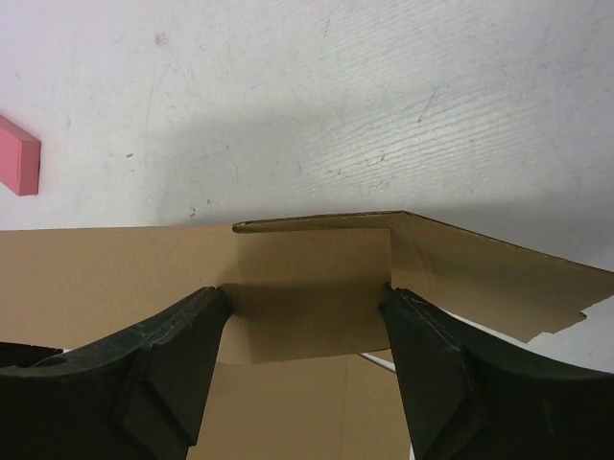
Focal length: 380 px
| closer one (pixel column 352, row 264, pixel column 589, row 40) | pixel column 352, row 264 |
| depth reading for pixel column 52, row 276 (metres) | 0.182 |
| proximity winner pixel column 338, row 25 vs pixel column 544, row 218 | pixel column 544, row 218 |
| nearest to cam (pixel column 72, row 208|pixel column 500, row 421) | pixel column 500, row 421 |
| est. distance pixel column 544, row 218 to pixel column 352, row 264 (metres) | 0.155 |
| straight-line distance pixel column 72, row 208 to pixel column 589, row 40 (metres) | 0.558 |
